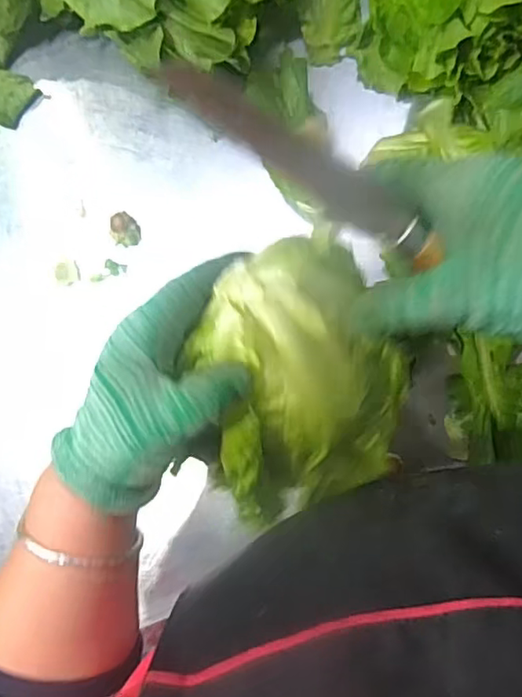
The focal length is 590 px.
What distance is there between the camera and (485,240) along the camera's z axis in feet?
0.74

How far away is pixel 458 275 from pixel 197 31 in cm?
27.5

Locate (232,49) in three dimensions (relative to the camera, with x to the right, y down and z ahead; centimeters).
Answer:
(-1.8, -19.9, 40.9)

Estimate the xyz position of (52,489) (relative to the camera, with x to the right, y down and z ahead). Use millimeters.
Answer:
(-103, 70, 296)

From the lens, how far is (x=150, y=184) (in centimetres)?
49.9

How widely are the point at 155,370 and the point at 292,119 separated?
0.26 metres

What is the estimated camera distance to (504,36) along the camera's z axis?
36.5cm

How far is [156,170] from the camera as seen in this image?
500 millimetres

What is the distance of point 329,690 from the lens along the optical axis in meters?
0.20

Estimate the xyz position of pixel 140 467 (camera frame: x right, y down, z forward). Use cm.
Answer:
(-5.6, 5.6, 27.9)

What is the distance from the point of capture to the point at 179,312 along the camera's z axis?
285 millimetres

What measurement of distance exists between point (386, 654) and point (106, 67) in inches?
19.40

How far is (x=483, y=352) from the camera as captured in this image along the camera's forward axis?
1.320 feet

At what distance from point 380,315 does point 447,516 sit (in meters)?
0.09

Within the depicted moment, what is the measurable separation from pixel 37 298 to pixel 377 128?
0.31 m

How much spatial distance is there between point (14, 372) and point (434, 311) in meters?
0.39

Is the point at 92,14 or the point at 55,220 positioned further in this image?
the point at 55,220

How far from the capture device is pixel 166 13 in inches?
15.68

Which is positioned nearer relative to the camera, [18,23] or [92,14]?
[92,14]

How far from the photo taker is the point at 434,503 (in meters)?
0.26

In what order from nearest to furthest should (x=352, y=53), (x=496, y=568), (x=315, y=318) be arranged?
(x=496, y=568)
(x=315, y=318)
(x=352, y=53)

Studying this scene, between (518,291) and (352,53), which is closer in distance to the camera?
(518,291)

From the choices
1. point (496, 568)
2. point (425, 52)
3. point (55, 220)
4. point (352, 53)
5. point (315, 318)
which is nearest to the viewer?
point (496, 568)
